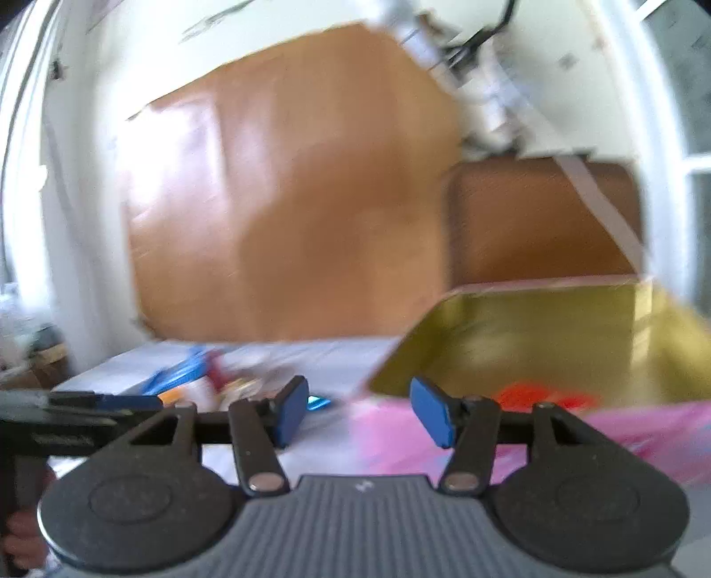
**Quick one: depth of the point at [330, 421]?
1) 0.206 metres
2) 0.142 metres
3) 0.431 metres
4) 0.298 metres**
4

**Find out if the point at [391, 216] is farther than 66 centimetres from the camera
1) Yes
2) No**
2

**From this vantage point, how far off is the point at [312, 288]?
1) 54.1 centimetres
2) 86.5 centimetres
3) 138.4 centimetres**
1

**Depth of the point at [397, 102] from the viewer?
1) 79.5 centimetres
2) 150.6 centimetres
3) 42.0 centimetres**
3

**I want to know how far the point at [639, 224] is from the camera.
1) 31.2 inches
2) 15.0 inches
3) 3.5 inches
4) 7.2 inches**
2

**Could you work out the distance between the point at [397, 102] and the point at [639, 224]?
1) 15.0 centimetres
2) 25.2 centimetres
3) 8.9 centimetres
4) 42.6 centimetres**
4

